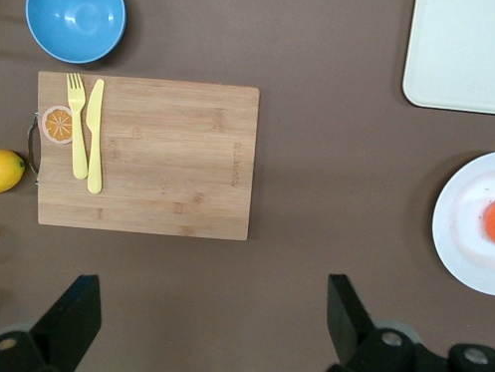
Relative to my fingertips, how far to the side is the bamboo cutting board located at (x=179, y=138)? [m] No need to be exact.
Left: 0.08 metres

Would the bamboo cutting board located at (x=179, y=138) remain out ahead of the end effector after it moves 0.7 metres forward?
No

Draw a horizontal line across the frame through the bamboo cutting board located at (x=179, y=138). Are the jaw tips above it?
No

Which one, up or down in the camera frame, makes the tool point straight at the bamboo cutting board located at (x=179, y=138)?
Up

